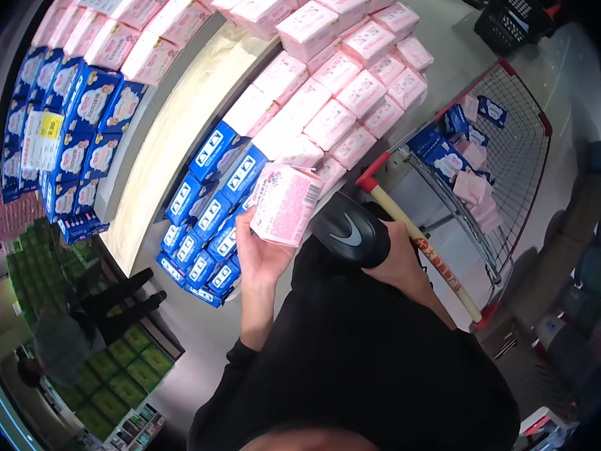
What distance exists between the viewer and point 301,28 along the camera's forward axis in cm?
29.1

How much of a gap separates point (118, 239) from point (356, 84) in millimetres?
782

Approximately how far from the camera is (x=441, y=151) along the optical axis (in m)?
0.488

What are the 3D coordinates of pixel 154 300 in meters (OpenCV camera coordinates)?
(-1.553, 0.791, 2.000)

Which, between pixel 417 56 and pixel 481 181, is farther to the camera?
pixel 481 181

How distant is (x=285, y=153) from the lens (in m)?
0.474

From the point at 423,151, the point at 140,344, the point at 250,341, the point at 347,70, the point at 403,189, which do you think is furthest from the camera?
the point at 140,344

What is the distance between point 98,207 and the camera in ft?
1.609

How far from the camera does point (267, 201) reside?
30.4 cm

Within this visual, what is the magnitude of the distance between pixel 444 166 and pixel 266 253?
49.6 centimetres

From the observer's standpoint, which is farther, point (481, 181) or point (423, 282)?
point (481, 181)

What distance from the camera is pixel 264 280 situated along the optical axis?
1.059ft

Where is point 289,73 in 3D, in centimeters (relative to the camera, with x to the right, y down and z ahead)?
(-2.0, -30.7, 39.2)

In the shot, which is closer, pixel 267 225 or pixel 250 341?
pixel 267 225

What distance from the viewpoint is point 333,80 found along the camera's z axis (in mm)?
419

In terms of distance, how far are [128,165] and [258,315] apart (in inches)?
19.91

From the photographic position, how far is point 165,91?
15.46 inches

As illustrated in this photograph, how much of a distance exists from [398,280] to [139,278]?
8.407 feet

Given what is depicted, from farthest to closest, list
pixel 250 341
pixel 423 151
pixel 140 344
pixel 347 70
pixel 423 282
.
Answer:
pixel 140 344 → pixel 423 151 → pixel 347 70 → pixel 250 341 → pixel 423 282

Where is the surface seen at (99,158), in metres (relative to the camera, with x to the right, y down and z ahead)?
(-0.483, -0.168, 0.379)

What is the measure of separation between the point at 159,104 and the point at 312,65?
35.6cm

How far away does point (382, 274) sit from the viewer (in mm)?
292

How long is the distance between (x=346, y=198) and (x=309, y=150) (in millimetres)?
223
